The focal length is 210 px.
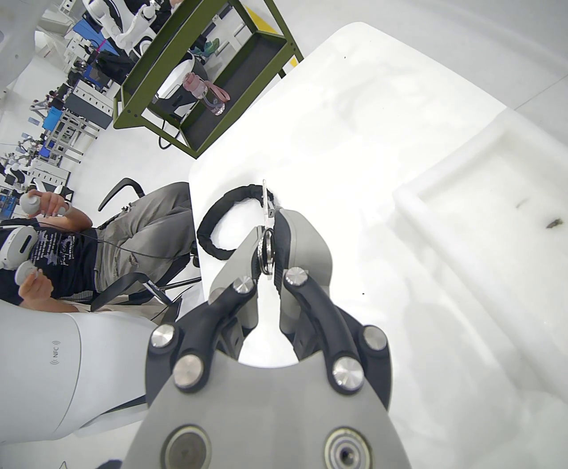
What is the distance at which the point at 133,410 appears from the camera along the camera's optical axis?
1.342ft

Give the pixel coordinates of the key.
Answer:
[265,200]

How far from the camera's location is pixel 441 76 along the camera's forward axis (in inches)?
12.73

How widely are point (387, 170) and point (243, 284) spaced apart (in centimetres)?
33.0

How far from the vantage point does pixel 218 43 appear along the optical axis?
221.0 cm

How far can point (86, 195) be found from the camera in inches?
130.75

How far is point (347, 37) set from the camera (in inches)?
17.95

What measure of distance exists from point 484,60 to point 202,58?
2.583 m

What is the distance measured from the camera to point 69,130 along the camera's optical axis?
3935 mm

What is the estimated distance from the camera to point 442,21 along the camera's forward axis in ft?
3.229

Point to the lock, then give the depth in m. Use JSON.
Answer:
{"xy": [222, 217], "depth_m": 0.505}

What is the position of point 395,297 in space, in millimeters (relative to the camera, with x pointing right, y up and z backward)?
(155, -94, -276)

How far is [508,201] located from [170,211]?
3.086ft

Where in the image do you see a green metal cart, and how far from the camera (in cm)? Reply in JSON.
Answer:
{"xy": [199, 89], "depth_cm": 92.8}

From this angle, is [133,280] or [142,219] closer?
[133,280]

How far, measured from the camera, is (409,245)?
11.23 inches

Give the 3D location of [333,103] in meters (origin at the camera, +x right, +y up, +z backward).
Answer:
(0.113, 0.252, -0.426)

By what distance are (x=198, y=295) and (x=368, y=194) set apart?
30.84 inches

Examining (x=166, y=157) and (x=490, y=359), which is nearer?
(x=490, y=359)

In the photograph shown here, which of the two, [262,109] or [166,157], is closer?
[262,109]
